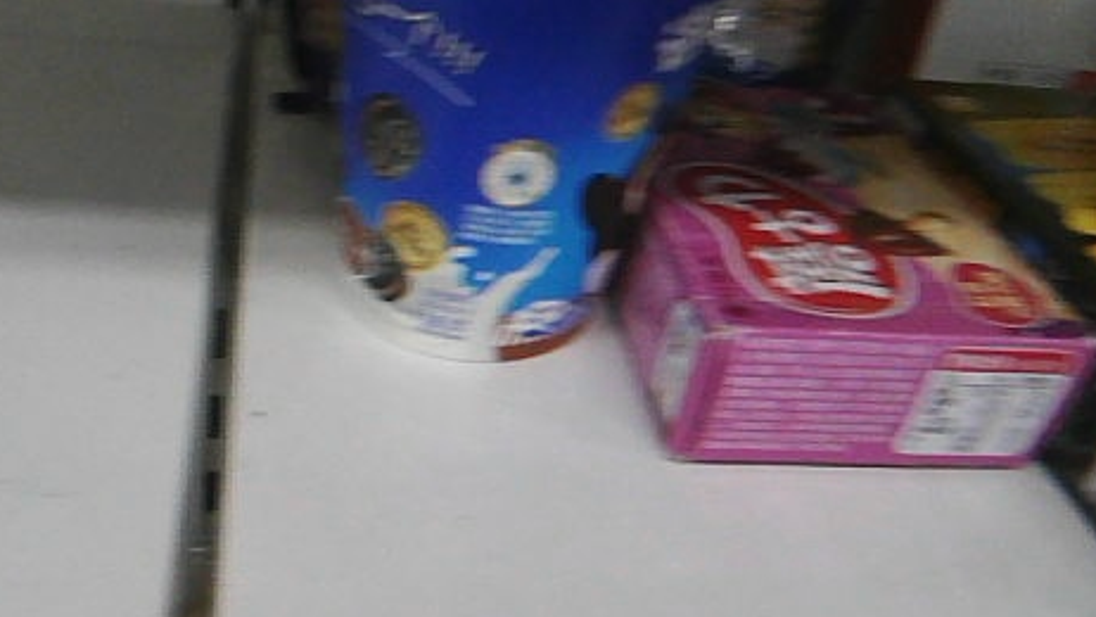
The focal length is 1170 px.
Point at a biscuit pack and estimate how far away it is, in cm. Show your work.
Position in the image: (826, 307)
Opposite edges: (628, 270), (1047, 285)
Apparent size = sqrt((1047 - 628)**2 + (285 - 270)**2) = 419 px
Actual size ~ 9.4 cm
Distance from the camera = focal length * actual size / apparent size = 1170 * 9.4 / 419 = 26.2 cm
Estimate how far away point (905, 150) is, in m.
0.33
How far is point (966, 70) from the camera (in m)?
0.41
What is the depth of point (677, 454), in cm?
25.8
